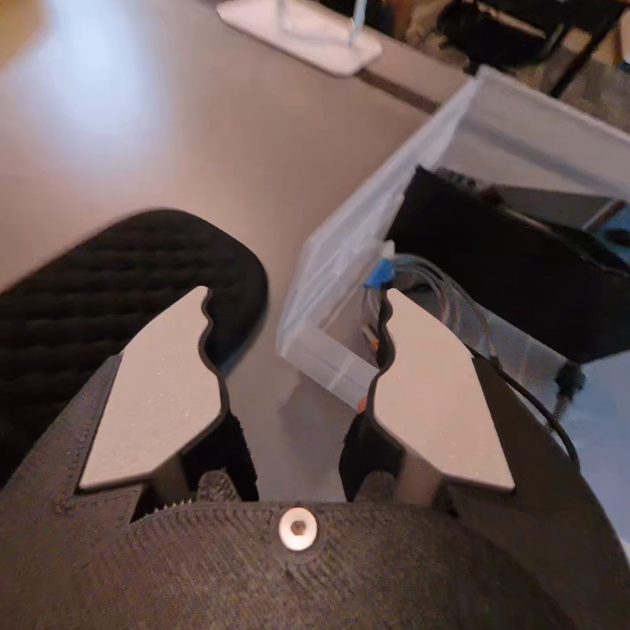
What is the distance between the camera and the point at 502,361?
25.3 cm

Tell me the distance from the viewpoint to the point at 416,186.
22.8 cm

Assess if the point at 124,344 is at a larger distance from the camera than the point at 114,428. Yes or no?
Yes

